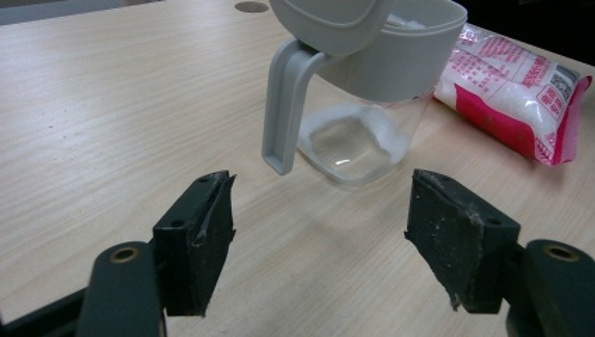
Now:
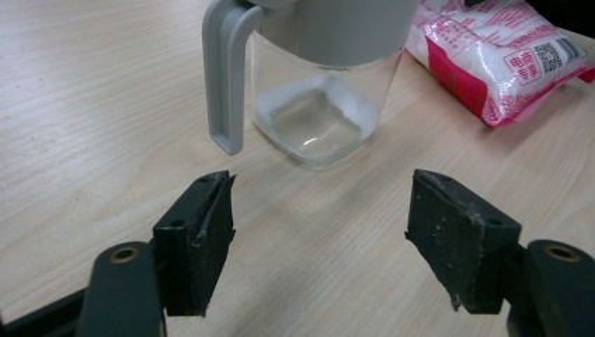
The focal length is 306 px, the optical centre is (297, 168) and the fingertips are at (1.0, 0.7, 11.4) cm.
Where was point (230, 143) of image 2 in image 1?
[283, 165]
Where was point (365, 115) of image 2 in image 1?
[396, 142]
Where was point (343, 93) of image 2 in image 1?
[376, 121]
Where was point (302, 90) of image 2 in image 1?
[338, 117]
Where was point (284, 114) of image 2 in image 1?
[320, 137]
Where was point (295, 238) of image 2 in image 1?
[337, 251]
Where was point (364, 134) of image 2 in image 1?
[394, 158]
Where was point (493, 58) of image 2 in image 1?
[527, 99]
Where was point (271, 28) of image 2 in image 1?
[327, 70]
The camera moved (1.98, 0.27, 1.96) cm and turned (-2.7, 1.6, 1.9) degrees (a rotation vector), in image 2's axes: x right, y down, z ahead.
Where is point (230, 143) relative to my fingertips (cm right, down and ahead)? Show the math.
Same point in image 1: (283, 165)
Lens distortion: small
With the camera's turn undone = (283, 165) rotated by (2.7, -1.6, -1.9) degrees = (274, 151)
Shift in x = 274 - 230 = 44 px
Pixels from centre = 274 - 297 = -23 px
Depth = (focal length × move right - pixels from centre × move ahead) / shift = (306 × 1.98 - (-23) × 1.96) / 44 = (605.88 - (-45.08)) / 44 = 650.96 / 44 = 14.8 cm
Right of the camera = (x - centre x) × depth / focal length = (230 - 297) × 14.8 / 306 = -3.2 cm
Down from the camera = (y - centre y) × depth / focal length = (143 - 168) × 14.8 / 306 = -1.2 cm
Offset = (right, down, depth) - fingertips = (-3.2, -1.2, 14.8) - (1.0, 0.7, 11.4) = (-4.2, -1.9, 3.4) cm
Between the fingers? no
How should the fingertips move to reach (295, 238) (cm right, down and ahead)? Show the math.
Same point in image 1: (337, 251)
Lens distortion: small
With the camera's turn undone = (337, 251) rotated by (2.7, -1.6, -1.9) degrees = (330, 234)
Shift in x = 330 - 295 = 35 px
Pixels from centre = 330 - 297 = 33 px
Depth = (focal length × move right - pixels from centre × move ahead) / shift = (306 × 1.98 - 33 × 1.96) / 35 = (605.88 - 64.68) / 35 = 541.2 / 35 = 15.5 cm
Right of the camera = (x - centre x) × depth / focal length = (295 - 297) × 15.5 / 306 = -0.1 cm
Down from the camera = (y - centre y) × depth / focal length = (238 - 168) × 15.5 / 306 = 3.5 cm
Offset = (right, down, depth) - fingertips = (-0.1, 3.5, 15.5) - (1.0, 0.7, 11.4) = (-1.1, 2.8, 4.1) cm
Between the fingers? no
